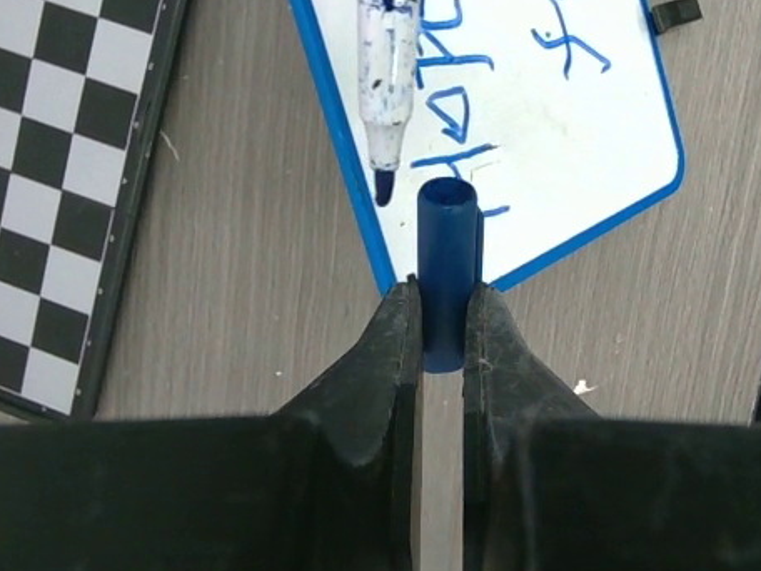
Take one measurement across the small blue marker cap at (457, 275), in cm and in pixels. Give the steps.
Real span ≈ 1.2 cm
Opposite edges: (418, 275), (479, 275)
Span in the image = 479 - 418 = 61 px
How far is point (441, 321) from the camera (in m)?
0.118
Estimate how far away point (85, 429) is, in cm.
3.3
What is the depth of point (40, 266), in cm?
45.0
